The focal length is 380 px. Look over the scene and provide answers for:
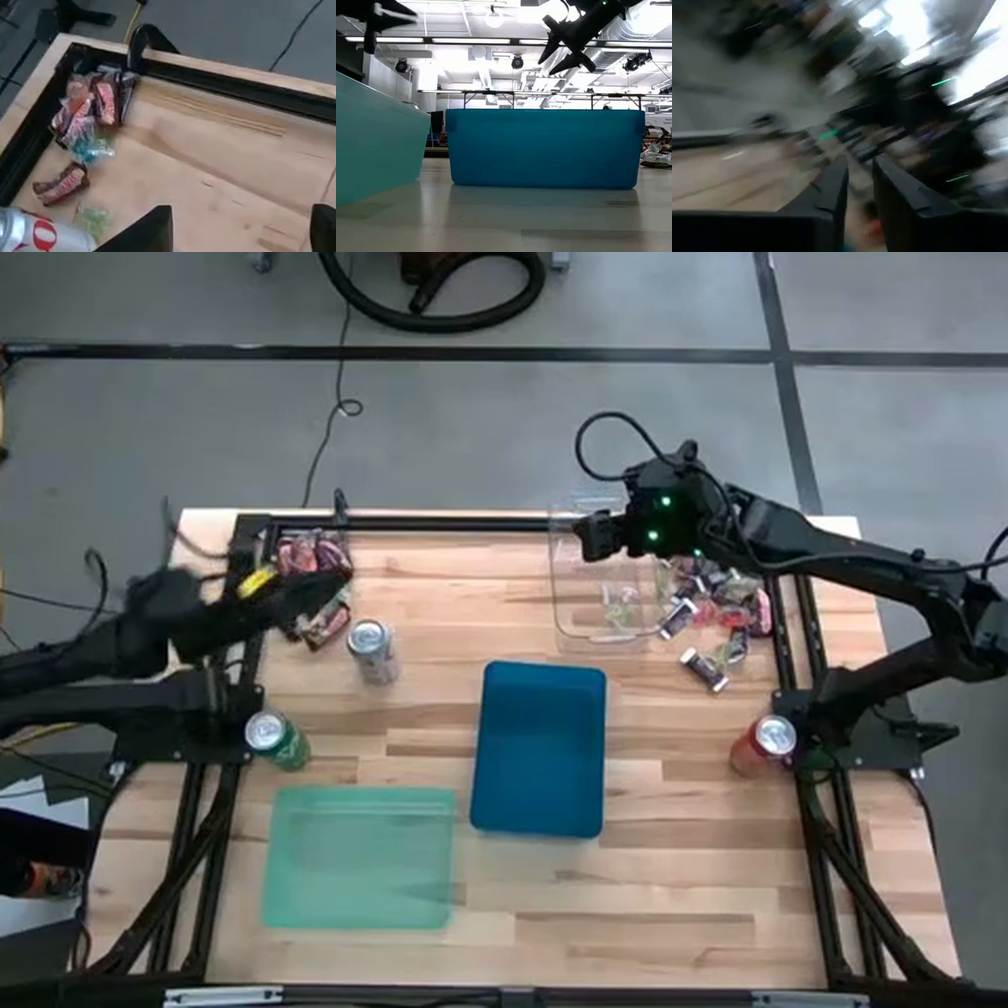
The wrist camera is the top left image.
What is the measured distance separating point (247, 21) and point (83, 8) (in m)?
1.41

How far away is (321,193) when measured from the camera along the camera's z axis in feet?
1.11

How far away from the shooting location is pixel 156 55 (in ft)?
1.87

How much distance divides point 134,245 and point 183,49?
1916 millimetres

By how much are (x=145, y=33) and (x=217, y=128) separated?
212 mm

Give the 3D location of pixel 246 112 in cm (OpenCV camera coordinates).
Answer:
(9.3, -1.5, 43.3)

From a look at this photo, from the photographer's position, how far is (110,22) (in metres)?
2.47

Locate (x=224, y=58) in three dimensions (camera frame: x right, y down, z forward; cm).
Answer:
(26.7, -31.2, 174.8)

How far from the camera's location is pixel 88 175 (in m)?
0.54

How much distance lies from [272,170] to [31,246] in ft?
0.84

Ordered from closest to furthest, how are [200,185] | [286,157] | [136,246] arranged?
[136,246] < [286,157] < [200,185]

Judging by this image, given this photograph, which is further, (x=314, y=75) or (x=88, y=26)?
(x=88, y=26)

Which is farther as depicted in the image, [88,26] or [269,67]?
[88,26]

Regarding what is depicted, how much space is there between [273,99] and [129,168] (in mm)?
206

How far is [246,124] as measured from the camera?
425 millimetres

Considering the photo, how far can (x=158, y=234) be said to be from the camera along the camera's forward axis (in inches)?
3.27

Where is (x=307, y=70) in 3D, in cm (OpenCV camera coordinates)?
(55.6, -21.8, 145.3)

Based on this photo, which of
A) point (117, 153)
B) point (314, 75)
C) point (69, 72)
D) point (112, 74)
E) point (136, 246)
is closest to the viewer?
point (136, 246)

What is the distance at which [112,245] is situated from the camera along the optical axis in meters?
0.08

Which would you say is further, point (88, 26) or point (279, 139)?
point (88, 26)

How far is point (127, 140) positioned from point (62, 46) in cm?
31.2

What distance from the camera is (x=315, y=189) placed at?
341 mm

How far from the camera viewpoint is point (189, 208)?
414 millimetres
